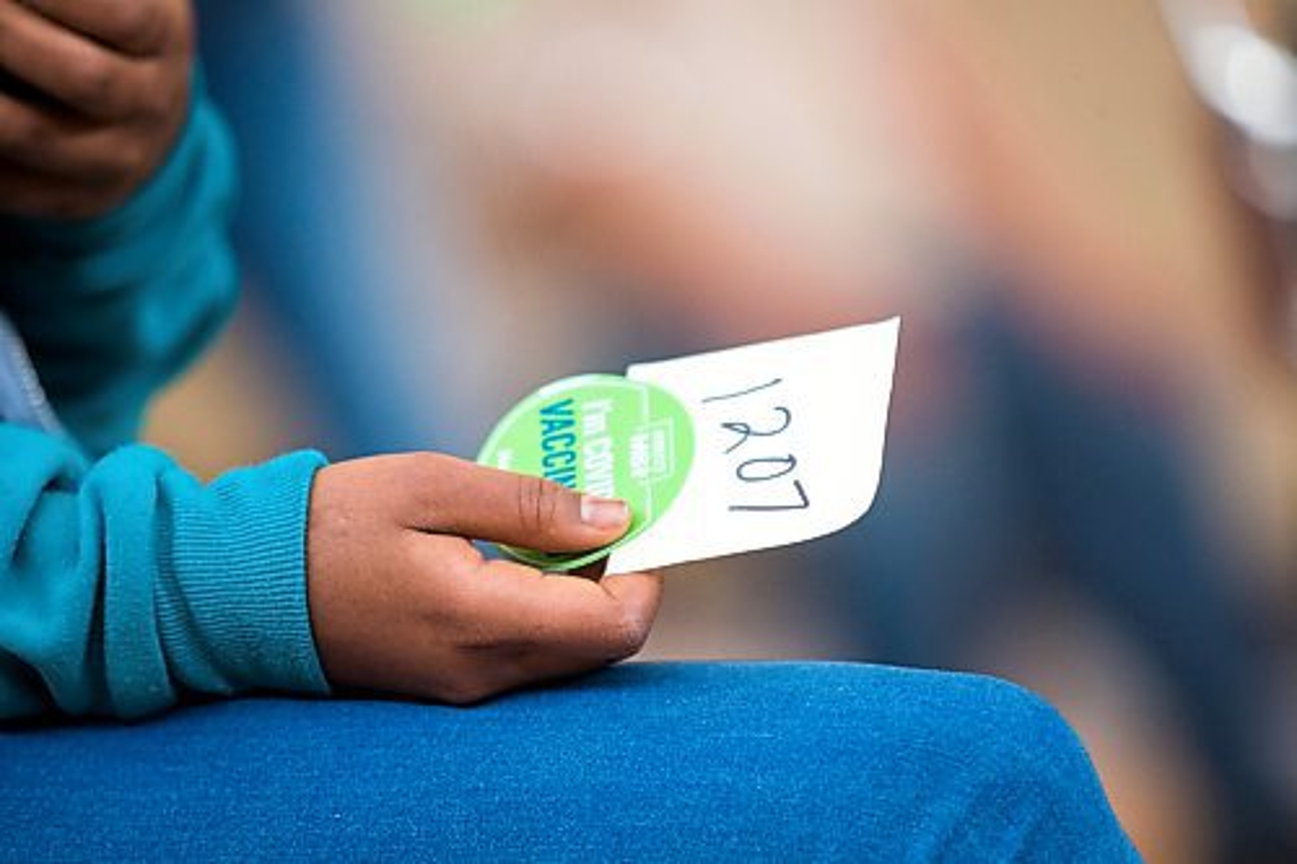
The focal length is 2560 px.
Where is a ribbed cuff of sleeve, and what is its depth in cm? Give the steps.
Pixel: (245, 585)
Edges: (229, 691), (260, 465)
Size in pixels = sqrt((260 - 229)^2 + (691 - 465)^2) = 228 px
Physical size: about 6.3 cm
Distance from the camera = focal length * physical size / size in pixels = 2560 * 6.3 / 228 = 70.7 cm
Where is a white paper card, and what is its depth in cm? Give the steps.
Pixel: (771, 442)
Edges: (608, 572), (898, 328)
Size in pixels = sqrt((898 - 608)^2 + (572 - 328)^2) = 379 px
Physical size: about 10.8 cm
Distance from the camera = focal length * physical size / size in pixels = 2560 * 10.8 / 379 = 72.9 cm
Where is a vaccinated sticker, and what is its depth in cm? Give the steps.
Pixel: (597, 450)
Edges: (478, 455), (693, 447)
Size in pixels = sqrt((693 - 478)^2 + (455 - 447)^2) = 215 px
Physical size: about 6.3 cm
Distance from the camera = focal length * physical size / size in pixels = 2560 * 6.3 / 215 = 75.0 cm
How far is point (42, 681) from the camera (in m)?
0.710
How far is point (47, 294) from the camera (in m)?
0.980
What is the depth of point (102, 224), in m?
0.962
